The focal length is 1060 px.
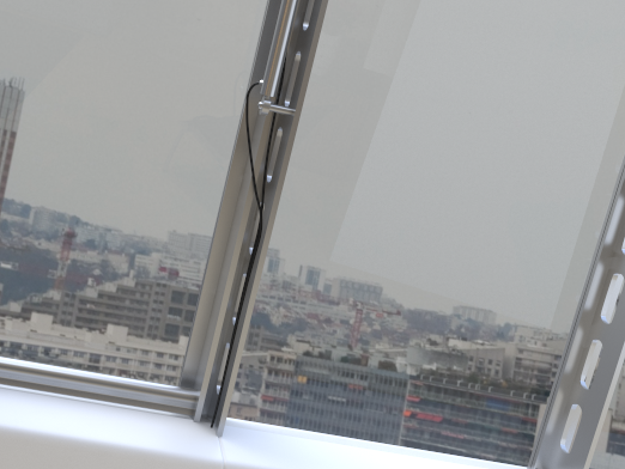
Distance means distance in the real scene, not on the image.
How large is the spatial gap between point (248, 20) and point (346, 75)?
0.45m

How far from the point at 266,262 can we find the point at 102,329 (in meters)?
0.72

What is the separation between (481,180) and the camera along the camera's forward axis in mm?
4418

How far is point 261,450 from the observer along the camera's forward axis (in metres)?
4.11

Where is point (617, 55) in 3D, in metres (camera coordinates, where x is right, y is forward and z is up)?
(1.23, 4.40, 0.72)

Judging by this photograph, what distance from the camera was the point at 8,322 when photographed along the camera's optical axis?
13.7 ft

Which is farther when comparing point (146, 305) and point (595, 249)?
point (595, 249)

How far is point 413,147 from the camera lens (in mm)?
4326

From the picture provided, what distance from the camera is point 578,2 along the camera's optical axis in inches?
170

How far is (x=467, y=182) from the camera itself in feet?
14.5

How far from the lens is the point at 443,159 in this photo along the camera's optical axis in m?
4.36

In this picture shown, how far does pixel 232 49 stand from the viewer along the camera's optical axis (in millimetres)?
4086

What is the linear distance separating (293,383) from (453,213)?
0.97 metres

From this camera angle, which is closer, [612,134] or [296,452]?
[296,452]

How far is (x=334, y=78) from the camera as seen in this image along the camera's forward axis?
4192 mm

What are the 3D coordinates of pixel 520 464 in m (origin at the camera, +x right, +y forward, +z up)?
(0.91, 4.79, -1.02)

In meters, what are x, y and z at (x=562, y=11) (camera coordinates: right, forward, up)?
(0.99, 4.31, 0.89)

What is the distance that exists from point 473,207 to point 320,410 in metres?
1.07

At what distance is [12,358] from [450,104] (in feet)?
6.60

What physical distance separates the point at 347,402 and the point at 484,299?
0.72 meters

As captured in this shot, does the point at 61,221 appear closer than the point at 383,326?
Yes
